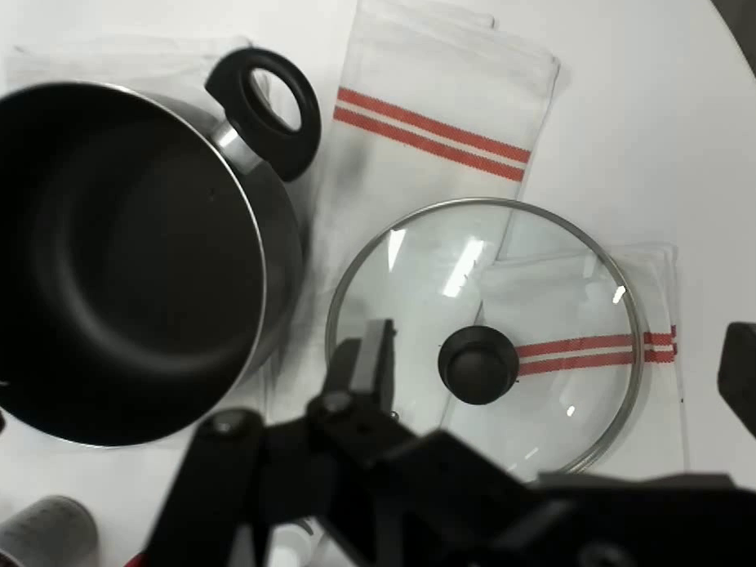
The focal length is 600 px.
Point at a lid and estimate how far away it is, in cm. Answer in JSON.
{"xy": [501, 292], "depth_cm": 47.0}
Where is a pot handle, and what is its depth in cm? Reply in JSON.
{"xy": [283, 145], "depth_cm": 36.7}
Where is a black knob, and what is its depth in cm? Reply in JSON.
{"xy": [479, 355], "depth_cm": 43.0}
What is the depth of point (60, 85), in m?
0.37
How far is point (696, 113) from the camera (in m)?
0.44
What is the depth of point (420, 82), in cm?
45.5
